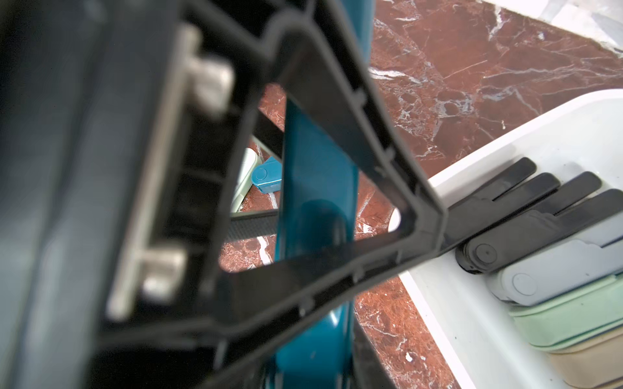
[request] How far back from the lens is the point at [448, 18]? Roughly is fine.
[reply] It's 0.34 metres away.
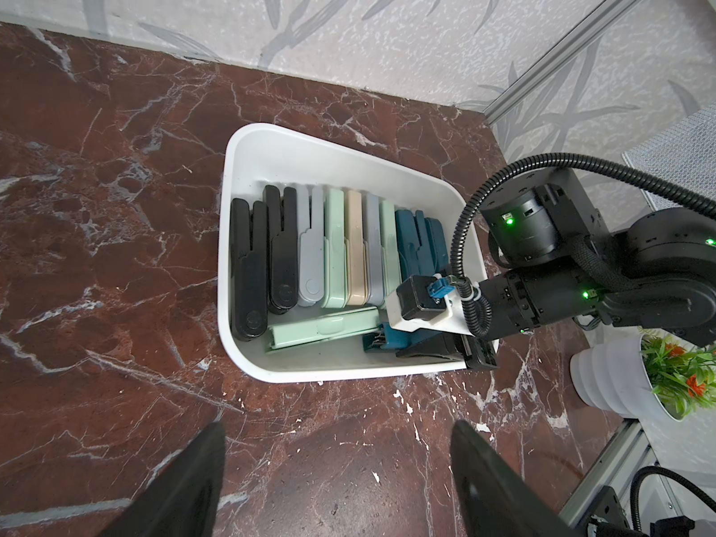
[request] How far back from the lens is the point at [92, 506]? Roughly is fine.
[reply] It's 0.21 metres away.
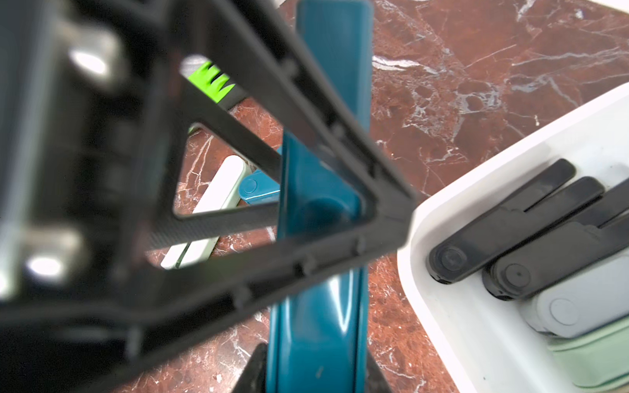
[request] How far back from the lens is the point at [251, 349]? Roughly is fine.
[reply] It's 0.25 metres away.
